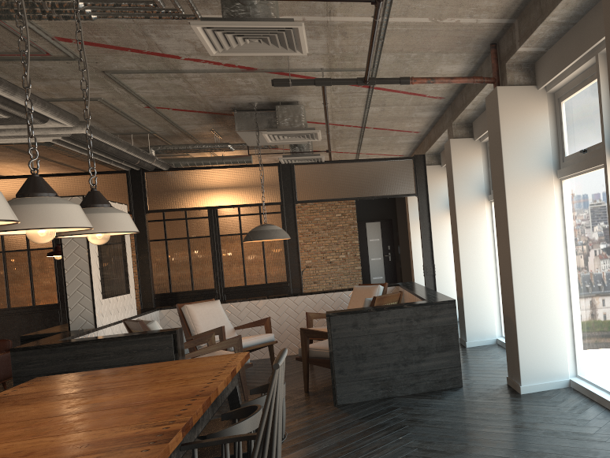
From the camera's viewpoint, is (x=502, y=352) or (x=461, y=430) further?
(x=502, y=352)

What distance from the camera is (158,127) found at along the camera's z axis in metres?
9.31

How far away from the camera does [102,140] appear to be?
7813mm

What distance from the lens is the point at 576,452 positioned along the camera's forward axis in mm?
3733

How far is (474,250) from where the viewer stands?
322 inches

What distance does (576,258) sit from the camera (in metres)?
5.23

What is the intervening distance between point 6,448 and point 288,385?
4774mm

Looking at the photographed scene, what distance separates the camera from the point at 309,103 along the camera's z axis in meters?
8.07

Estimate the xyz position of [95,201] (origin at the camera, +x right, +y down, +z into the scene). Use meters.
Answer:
(-0.97, -0.13, 3.78)

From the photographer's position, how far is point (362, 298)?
8714 mm

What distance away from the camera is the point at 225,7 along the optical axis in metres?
4.30

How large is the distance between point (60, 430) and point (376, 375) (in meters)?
3.51

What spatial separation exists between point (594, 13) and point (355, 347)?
3.50m

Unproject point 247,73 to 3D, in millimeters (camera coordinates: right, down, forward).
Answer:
(-497, -1452, 6722)

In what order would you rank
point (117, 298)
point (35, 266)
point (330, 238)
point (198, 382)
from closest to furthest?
point (198, 382) → point (117, 298) → point (35, 266) → point (330, 238)

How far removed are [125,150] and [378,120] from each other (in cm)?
300

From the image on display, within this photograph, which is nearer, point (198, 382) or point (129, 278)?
point (198, 382)

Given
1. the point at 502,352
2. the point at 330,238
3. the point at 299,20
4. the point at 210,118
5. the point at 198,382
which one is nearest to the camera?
the point at 198,382

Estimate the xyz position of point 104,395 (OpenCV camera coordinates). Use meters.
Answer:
(-0.89, 0.79, 3.56)

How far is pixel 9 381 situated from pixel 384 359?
6.37 meters

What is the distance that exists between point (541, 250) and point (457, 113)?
295cm

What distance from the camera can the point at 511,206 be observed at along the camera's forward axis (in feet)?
17.8

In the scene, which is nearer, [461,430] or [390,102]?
[461,430]
